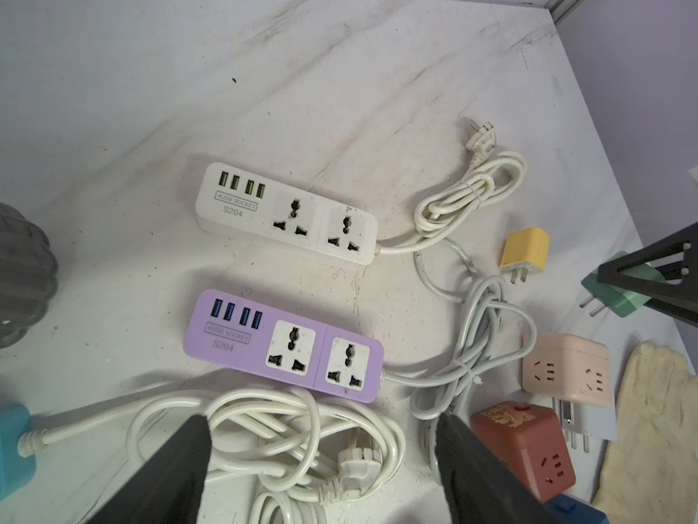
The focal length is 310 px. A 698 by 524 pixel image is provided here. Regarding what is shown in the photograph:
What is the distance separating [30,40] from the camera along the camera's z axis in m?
0.241

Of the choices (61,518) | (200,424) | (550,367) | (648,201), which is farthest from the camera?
(648,201)

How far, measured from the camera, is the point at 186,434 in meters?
0.081

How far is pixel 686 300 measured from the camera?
25.8cm

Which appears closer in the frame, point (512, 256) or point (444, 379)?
point (444, 379)

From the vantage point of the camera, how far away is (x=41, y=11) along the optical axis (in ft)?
0.818

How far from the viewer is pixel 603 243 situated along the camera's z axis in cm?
45.6

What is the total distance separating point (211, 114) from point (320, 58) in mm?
144

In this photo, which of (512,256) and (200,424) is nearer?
(200,424)

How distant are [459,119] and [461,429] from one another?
398 millimetres

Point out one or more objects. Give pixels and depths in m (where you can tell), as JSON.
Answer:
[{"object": "coiled white cable", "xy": [275, 429]}, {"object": "purple power strip", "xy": [282, 345], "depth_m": 0.238}]

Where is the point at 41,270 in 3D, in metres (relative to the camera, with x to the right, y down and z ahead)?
(-0.199, 0.005, 0.186)

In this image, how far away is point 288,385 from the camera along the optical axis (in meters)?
0.262

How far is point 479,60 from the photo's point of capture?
1.465 feet

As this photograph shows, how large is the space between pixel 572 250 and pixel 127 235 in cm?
51.4

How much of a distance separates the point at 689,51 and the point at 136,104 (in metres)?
0.731

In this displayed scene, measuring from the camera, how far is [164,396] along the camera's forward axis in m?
0.210

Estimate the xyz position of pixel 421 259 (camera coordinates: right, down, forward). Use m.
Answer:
(0.076, -0.003, 0.332)
